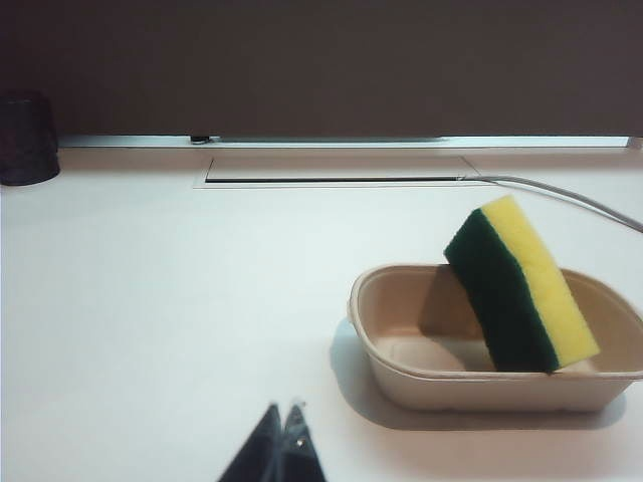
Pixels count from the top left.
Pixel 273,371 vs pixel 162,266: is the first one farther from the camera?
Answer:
no
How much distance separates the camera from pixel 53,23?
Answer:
Looks like 58.4 cm.
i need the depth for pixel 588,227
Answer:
Maybe 50.3 cm.
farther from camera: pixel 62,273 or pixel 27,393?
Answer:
Pixel 62,273 is further away.
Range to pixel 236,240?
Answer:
Looks like 45.7 cm.
